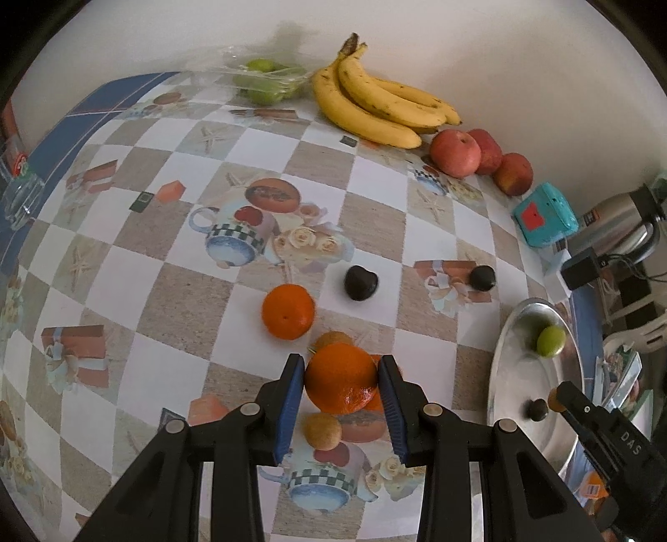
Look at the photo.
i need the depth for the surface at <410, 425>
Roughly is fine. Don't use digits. Seven centimetres
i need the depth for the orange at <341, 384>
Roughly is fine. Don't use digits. Eleven centimetres
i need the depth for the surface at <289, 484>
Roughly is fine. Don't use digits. Fourteen centimetres
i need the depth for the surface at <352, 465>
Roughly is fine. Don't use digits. Sixteen centimetres
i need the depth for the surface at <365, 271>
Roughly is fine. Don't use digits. Nineteen centimetres
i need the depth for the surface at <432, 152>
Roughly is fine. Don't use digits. Thirty centimetres
